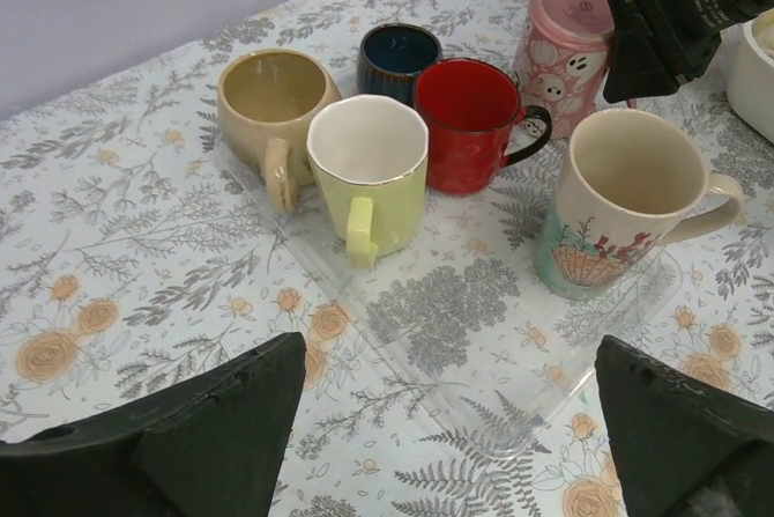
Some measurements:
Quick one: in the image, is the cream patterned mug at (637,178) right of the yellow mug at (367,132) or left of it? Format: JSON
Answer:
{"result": "right"}
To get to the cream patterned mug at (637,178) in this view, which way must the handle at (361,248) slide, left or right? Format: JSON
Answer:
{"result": "right"}
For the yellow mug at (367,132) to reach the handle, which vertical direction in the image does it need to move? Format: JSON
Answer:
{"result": "down"}
